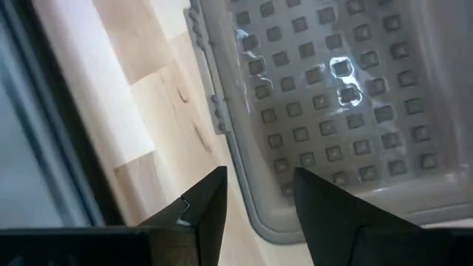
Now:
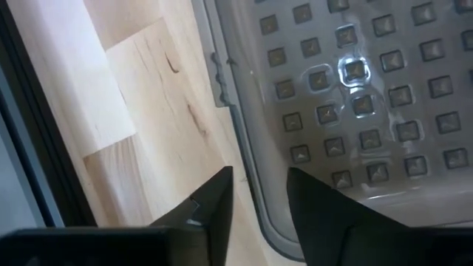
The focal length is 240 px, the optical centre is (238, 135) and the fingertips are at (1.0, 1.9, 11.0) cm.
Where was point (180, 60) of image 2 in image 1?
[189, 93]
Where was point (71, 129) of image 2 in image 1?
[104, 147]
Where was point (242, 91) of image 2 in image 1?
[236, 118]
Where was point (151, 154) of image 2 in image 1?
[168, 166]
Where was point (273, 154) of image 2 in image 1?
[261, 163]
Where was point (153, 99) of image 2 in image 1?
[168, 123]
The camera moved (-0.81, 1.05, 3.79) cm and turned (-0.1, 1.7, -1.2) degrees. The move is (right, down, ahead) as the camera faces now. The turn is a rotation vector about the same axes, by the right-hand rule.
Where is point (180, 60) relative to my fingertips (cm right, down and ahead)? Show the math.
Match in image 1: (189, 93)
Lens distortion: small
Corrected for the turn = (189, 93) rotated by (0.1, -1.7, 1.2) degrees = (182, 91)
Shift in y = 91 - 60 = 31 px
Pixels from centre = 91 - 135 = -44 px
Depth = (focal length · move down - pixels from centre · move ahead) / shift = (240 · 1.05 - (-44) · 3.79) / 31 = (252 - (-166.76)) / 31 = 418.76 / 31 = 13.5 cm
Right of the camera = (x - centre x) · depth / focal length = (180 - 238) · 13.5 / 240 = -3.3 cm
Down from the camera = (y - centre y) · depth / focal length = (60 - 135) · 13.5 / 240 = -4.2 cm
Offset = (right, down, depth) - fingertips = (-3.3, -4.2, 13.5) - (1.0, 1.9, 11.0) = (-4.3, -6.1, 2.5) cm
Would the fingertips close on that exact spot? no
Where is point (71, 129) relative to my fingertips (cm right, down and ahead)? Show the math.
Match in image 1: (104, 147)
Lens distortion: small
Corrected for the turn = (104, 147) rotated by (0.1, -1.7, 1.2) degrees = (94, 144)
Shift in x = 94 - 71 = 23 px
Pixels from centre = 94 - 238 = -144 px
Depth = (focal length · move right - pixels from centre · move ahead) / shift = (240 · (-0.81) - (-144) · 3.79) / 23 = (-194.4 - (-545.76)) / 23 = 351.36 / 23 = 15.3 cm
Right of the camera ≈ -10.8 cm
Down from the camera ≈ -0.4 cm
Offset = (right, down, depth) - fingertips = (-10.8, -0.4, 15.3) - (1.0, 1.9, 11.0) = (-11.8, -2.3, 4.3) cm
Would the fingertips close on that exact spot? no
